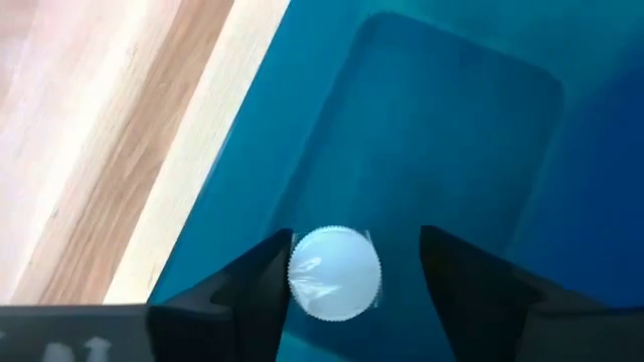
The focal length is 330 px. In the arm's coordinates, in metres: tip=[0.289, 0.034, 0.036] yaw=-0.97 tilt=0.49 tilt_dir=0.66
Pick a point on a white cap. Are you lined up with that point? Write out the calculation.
White cap: at (334, 274)
Where the gripper would land: (355, 240)
Gap right in the picture ~ -0.007 m
Gap up in the picture ~ -0.009 m
Picture right, in the arm's axes = (cos(yaw), sin(yaw)) = (cos(-0.97), sin(-0.97)) = (0.565, -0.825)
Picture up, in the arm's axes = (-sin(yaw), cos(yaw)) = (0.825, 0.565)
Move = gap right * picture right + gap up * picture up = -0.007 * (0.565, -0.825) + (-0.009) * (0.825, 0.565) = (-0.011, 0.001) m
New position = tip + move = (0.289, 0.034) + (-0.011, 0.001) = (0.278, 0.035) m
Length of the move = sqrt((-0.011)**2 + 0.001**2) = 0.011 m
Lined up (within 0.02 m)? 0.011 < 0.02, so yes
